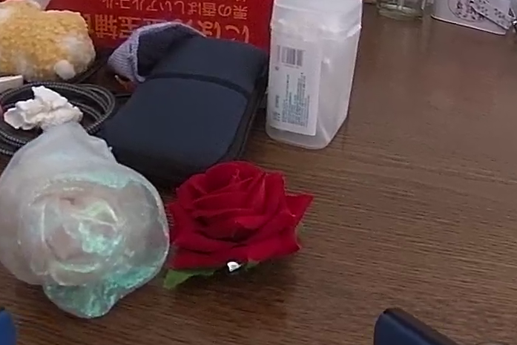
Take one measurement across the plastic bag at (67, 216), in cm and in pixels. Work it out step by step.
True span ≈ 6.5 cm
Edge pixels: (9, 164), (144, 284)
Apparent span = √((144 − 9)² + (284 − 164)²) = 181 px
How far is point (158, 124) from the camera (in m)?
0.279
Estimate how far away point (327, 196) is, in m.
0.275
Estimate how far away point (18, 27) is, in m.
0.366
